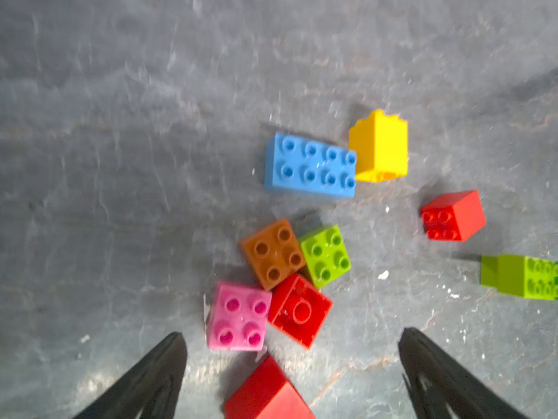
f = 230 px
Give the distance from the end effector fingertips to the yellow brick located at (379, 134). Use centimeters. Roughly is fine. 14 cm
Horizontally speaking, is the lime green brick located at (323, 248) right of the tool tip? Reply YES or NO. YES
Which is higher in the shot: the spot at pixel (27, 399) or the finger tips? the finger tips
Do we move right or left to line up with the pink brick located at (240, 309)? left
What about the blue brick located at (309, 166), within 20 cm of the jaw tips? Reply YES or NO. YES
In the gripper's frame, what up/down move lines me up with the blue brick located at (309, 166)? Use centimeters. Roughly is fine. 4 cm up
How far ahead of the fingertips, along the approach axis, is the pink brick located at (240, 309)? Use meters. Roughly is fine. 0.03 m
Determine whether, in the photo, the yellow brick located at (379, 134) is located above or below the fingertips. above
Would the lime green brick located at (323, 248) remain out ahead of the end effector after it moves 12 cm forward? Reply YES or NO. NO
